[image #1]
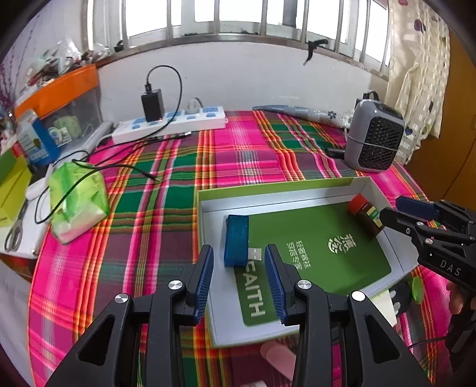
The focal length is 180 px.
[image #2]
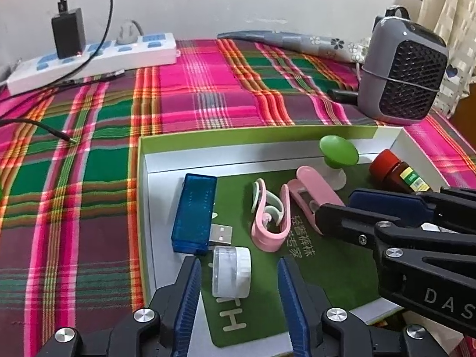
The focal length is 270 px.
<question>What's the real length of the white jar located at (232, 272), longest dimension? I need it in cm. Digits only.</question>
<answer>2.8</answer>
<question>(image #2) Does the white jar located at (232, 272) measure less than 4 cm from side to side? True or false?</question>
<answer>True</answer>
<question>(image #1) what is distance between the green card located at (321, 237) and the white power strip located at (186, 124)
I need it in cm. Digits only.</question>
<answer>31.5</answer>
